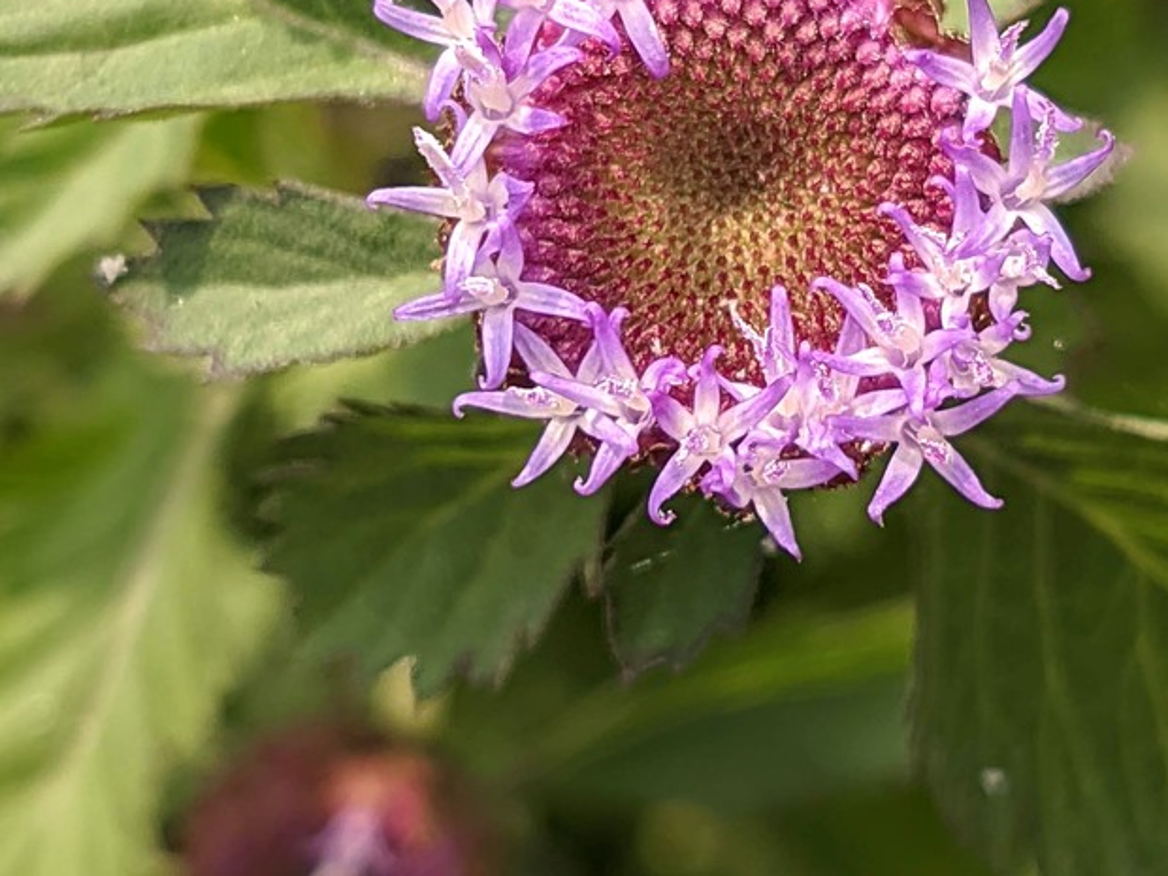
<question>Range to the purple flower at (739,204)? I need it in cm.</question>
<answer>9.0 cm</answer>
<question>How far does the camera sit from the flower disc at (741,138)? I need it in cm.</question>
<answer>9.1 cm</answer>
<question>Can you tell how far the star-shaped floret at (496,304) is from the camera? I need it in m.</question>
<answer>0.086 m</answer>
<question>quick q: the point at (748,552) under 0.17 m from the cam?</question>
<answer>yes</answer>
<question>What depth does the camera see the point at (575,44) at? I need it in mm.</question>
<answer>89 mm</answer>
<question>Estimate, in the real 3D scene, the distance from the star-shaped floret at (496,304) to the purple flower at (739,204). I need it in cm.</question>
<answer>0.9 cm</answer>
